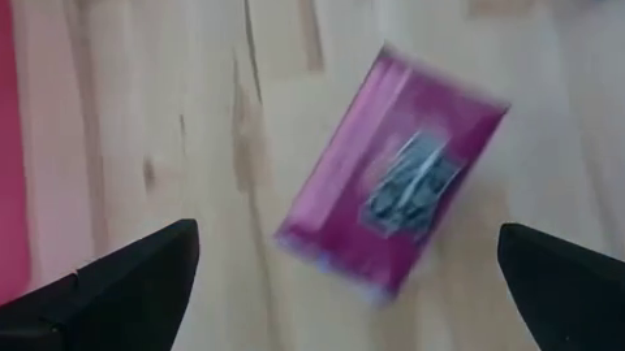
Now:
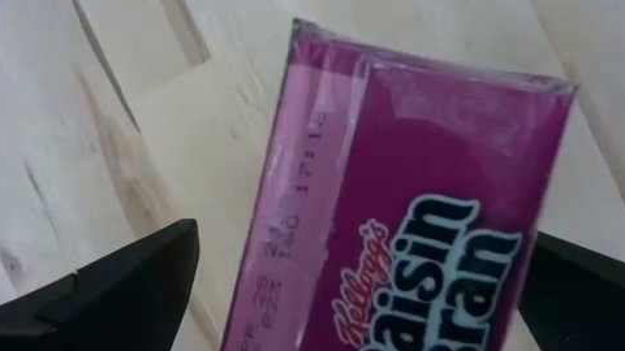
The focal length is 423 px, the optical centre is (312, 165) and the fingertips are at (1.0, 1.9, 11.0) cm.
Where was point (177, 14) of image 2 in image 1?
[311, 35]
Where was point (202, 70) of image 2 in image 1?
[316, 77]
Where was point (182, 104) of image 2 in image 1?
[295, 95]
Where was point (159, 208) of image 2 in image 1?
[257, 160]
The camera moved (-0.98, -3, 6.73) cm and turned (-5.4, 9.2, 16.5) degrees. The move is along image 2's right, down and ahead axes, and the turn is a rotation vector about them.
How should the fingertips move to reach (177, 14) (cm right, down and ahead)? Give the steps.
Same point in image 1: (311, 35)
Lens distortion: small
Without the rotation = (311, 35) rotated by (5.4, -9.2, -16.5) degrees = (197, 3)
Disparity in x = 197 - 177 = 20 px
Pixels from centre = 197 - 312 = -115 px
Depth = (focal length * move right - pixels from centre * move ahead) / disparity = (423 * (-0.98) - (-115) * 6.73) / 20 = (-414.54 - (-773.95)) / 20 = 359.41 / 20 = 18.0 cm
Right of the camera = (x - centre x) * depth / focal length = (177 - 312) * 18.0 / 423 = -5.7 cm
Down from the camera = (y - centre y) * depth / focal length = (14 - 165) * 18.0 / 423 = -6.4 cm
From the fingertips = (right, down, depth) - fingertips = (-5.7, -6.4, 18.0) - (1.0, 1.9, 11.0) = (-6.7, -8.3, 7.0) cm
Between the fingers? no
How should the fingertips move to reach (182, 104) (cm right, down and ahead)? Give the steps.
Same point in image 1: (295, 95)
Lens distortion: small
Without the rotation = (295, 95) rotated by (5.4, -9.2, -16.5) degrees = (200, 70)
Disparity in y = 70 - 104 = -34 px
Pixels from centre = 70 - 165 = -95 px
Depth = (focal length * move down - pixels from centre * move ahead) / disparity = (423 * (-3) - (-95) * 6.73) / (-34) = (-1269 - (-639.35)) / (-34) = -629.65 / (-34) = 18.5 cm
Right of the camera = (x - centre x) * depth / focal length = (182 - 312) * 18.5 / 423 = -5.7 cm
Down from the camera = (y - centre y) * depth / focal length = (104 - 165) * 18.5 / 423 = -2.7 cm
From the fingertips = (right, down, depth) - fingertips = (-5.7, -2.7, 18.5) - (1.0, 1.9, 11.0) = (-6.7, -4.6, 7.5) cm
Between the fingers? no
